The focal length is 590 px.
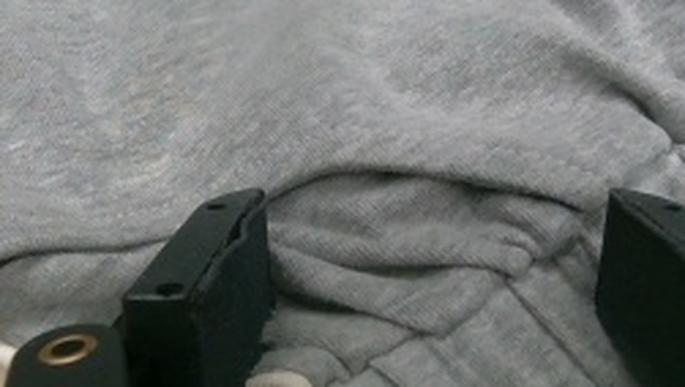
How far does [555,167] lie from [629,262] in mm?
26

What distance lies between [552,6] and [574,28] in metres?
0.013

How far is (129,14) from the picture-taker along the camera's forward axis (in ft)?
0.490

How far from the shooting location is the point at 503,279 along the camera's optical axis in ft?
0.331

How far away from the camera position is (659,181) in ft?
0.360

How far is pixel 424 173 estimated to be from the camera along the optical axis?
107 mm

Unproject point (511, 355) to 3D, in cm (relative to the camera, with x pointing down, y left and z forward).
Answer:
(2.6, -2.8, 9.4)

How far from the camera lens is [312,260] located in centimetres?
10.4

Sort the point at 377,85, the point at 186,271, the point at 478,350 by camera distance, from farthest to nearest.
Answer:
the point at 377,85 → the point at 478,350 → the point at 186,271

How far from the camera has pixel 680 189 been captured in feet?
0.358

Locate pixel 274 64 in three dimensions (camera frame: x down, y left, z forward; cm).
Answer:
(-2.8, 1.5, 13.1)

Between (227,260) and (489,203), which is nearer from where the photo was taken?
(227,260)

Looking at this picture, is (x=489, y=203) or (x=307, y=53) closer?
(x=489, y=203)

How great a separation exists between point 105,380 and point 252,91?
0.077 m

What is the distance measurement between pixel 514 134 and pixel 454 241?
2.8 centimetres

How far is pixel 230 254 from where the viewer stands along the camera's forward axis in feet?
0.261

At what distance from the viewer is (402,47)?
135 mm

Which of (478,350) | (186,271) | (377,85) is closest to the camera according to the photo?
(186,271)

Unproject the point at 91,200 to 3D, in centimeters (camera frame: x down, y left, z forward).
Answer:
(0.1, 4.6, 11.2)

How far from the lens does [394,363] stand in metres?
0.095

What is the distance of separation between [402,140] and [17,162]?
0.244ft

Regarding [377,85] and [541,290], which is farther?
[377,85]

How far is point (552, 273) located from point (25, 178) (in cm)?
9.9
